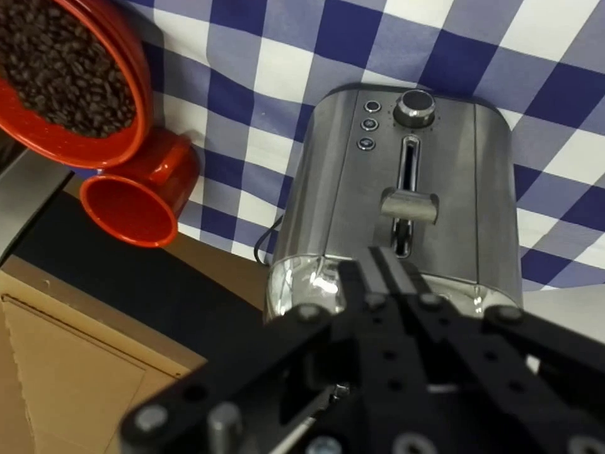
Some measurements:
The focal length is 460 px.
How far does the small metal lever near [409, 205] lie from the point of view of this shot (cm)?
That's 25.9 centimetres.

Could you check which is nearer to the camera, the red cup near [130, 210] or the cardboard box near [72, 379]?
The red cup, I think.

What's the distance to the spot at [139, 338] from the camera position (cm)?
Estimated at 79.9 centimetres.

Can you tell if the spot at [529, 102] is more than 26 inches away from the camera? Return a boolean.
False

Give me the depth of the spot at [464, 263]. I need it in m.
Roughly 0.268 metres from the viewpoint.

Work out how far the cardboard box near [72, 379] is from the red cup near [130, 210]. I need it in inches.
approx 19.1 inches

